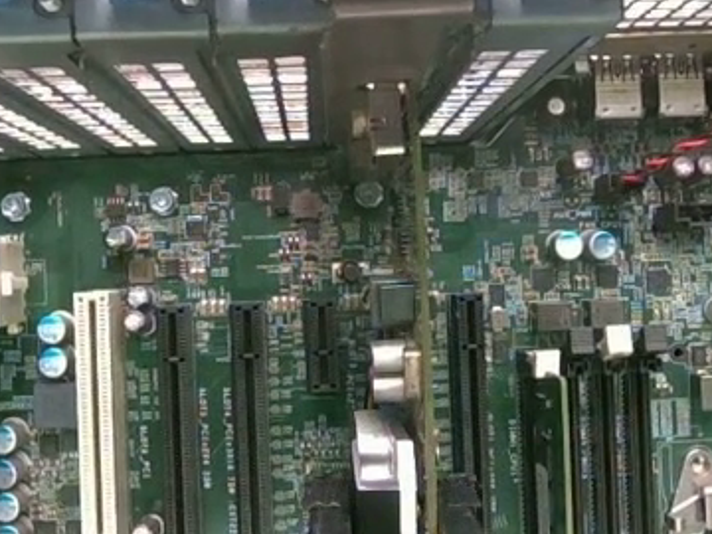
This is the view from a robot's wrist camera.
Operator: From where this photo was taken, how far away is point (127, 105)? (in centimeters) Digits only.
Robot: 16
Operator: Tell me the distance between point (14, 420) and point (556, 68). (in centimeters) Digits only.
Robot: 17
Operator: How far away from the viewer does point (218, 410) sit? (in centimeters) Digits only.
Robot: 22
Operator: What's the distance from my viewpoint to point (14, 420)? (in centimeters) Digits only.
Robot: 21
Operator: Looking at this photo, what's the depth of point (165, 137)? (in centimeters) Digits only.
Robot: 20
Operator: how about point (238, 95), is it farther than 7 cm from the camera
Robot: yes
